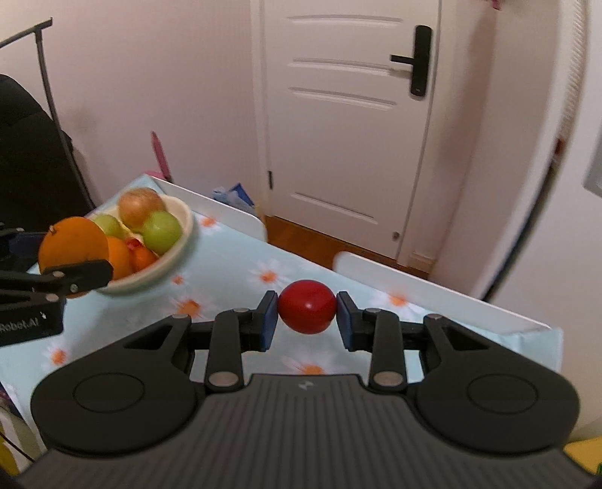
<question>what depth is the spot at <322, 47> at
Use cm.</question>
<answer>I'd say 97.6 centimetres.</answer>
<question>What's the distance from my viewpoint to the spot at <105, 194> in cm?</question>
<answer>Roughly 78.1 centimetres from the viewpoint.</answer>
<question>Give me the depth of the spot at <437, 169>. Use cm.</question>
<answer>About 102.6 centimetres.</answer>
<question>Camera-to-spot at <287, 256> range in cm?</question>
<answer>Approximately 35.7 centimetres.</answer>
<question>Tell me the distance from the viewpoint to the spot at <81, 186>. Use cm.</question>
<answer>It's about 53.9 centimetres away.</answer>
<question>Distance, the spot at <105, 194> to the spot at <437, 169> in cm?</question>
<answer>About 124.9 centimetres apart.</answer>
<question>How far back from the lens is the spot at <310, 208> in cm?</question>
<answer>The camera is 152.2 centimetres from the spot at <310, 208>.</answer>
